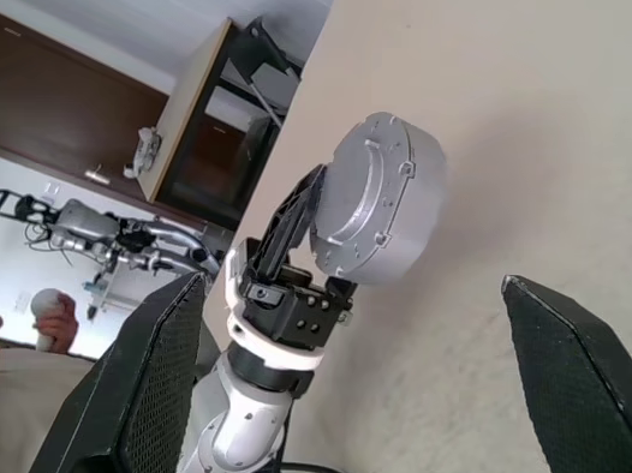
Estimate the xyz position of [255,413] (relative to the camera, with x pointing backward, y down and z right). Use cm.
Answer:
(-27.6, 10.2, -3.5)

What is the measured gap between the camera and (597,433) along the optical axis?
7.3 cm

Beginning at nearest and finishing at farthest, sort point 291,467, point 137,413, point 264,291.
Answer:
point 137,413 → point 264,291 → point 291,467

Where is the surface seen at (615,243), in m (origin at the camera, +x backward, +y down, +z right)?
(-0.222, 0.003, 0.138)

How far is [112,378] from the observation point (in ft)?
0.228

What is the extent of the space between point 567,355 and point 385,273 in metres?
0.129

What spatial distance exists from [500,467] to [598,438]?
177mm

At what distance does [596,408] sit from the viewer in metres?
0.074

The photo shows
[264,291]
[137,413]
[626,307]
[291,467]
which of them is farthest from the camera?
[291,467]

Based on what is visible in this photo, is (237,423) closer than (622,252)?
No

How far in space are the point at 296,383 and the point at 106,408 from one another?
0.233 meters

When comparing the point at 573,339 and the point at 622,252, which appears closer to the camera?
the point at 573,339

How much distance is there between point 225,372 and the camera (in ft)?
0.916

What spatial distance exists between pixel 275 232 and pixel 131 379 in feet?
0.638

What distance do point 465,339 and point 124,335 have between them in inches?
9.10

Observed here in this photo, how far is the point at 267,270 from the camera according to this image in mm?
263

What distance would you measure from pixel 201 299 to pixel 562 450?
0.074 m

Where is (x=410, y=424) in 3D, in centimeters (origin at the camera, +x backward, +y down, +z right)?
(-28.5, 11.0, 5.5)

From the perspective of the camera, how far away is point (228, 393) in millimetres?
275

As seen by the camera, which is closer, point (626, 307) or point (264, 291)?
point (626, 307)

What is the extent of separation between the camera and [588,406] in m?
0.076

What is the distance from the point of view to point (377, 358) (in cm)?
33.2

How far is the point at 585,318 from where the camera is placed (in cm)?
8.3
